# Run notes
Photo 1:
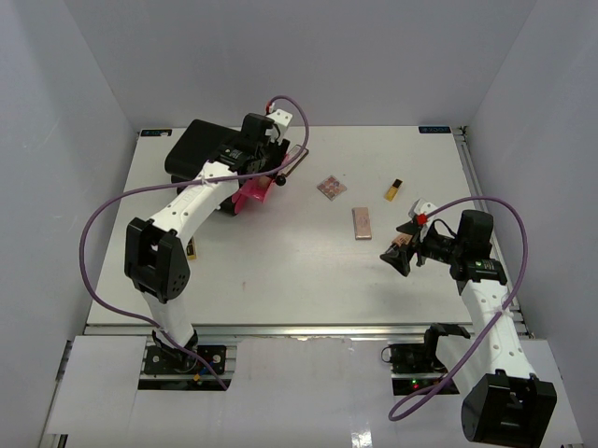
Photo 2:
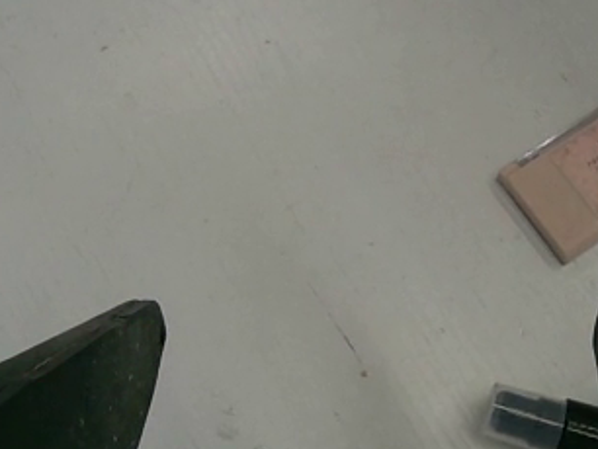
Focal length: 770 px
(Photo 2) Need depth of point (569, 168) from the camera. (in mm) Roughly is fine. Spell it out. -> Three hundred one millimetres
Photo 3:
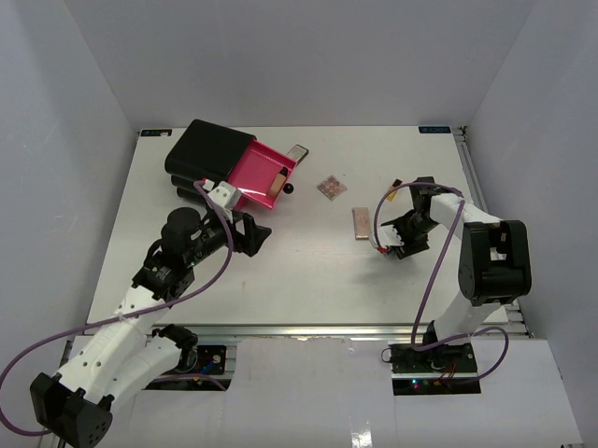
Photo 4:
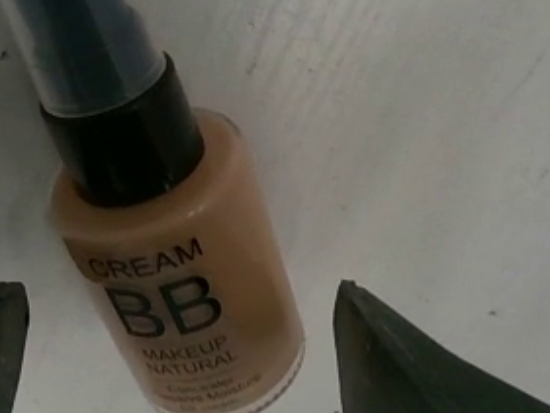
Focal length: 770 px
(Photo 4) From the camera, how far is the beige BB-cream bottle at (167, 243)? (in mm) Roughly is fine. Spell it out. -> One hundred twenty millimetres
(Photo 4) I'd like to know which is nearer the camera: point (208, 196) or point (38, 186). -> Point (208, 196)
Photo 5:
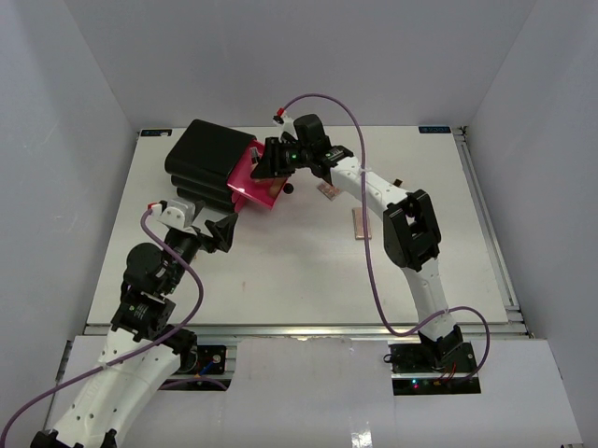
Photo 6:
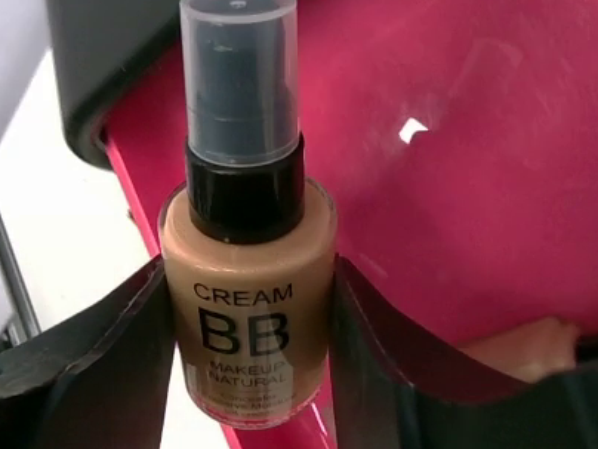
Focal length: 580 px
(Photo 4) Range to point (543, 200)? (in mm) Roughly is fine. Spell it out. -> One hundred eighty-eight millimetres
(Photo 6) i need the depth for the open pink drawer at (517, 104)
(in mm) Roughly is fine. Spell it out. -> One hundred fifty-one millimetres
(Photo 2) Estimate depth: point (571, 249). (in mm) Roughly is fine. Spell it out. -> Two hundred ninety millimetres
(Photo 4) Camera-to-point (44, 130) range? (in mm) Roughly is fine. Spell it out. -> One hundred forty-two millimetres
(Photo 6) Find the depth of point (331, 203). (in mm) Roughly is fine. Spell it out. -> One hundred twenty-five millimetres
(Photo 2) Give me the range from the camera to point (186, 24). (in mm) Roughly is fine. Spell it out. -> Three hundred fifty-five millimetres
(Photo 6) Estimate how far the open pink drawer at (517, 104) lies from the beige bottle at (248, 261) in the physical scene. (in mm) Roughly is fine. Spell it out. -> Eighty-seven millimetres
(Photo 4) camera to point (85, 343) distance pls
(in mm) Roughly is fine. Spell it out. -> One hundred seventy-six millimetres
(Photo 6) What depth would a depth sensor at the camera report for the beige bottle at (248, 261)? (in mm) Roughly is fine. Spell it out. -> One hundred twelve millimetres
